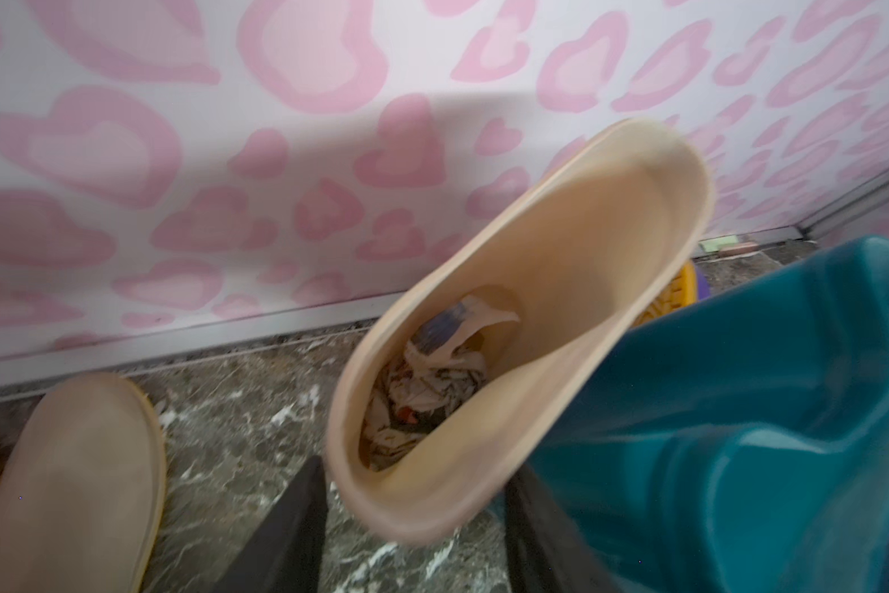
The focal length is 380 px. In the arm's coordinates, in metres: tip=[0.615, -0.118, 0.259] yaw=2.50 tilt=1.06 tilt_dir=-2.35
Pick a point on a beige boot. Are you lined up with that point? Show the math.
Beige boot: pixel (66, 535)
Spot straight below the gripper: (343, 506)
Error right in the image: about -0.157 m
Error up in the image: about -0.015 m
Image right, in the arm's axes = (cos(yaw), sin(yaw)) = (cos(2.50), sin(2.50)) = (-0.801, 0.598)
Image up, in the arm's axes = (-sin(yaw), cos(yaw)) = (-0.598, -0.801)
Move = error right * image right + error up * image up = -0.157 * (-0.801, 0.598) + (-0.015) * (-0.598, -0.801) = (0.135, -0.082) m
Target = tip + move = (0.615, -0.118) + (0.135, -0.082) = (0.750, -0.200) m
Length of the move = sqrt(0.135^2 + (-0.082)^2) = 0.158 m
Lined up (within 0.02 m)? 0.158 >= 0.02, so no
